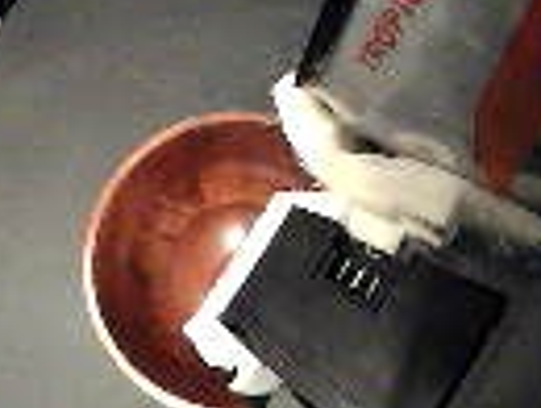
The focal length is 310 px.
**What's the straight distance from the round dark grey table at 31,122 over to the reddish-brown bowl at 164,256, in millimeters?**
Around 268 millimeters

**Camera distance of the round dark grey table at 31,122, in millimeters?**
Around 315 millimeters

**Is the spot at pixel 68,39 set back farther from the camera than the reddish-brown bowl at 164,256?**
Yep

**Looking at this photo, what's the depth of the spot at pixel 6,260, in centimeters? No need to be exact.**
Around 25 centimeters

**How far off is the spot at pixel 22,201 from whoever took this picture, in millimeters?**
Around 278 millimeters

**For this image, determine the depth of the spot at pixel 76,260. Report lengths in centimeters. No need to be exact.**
Around 26 centimeters

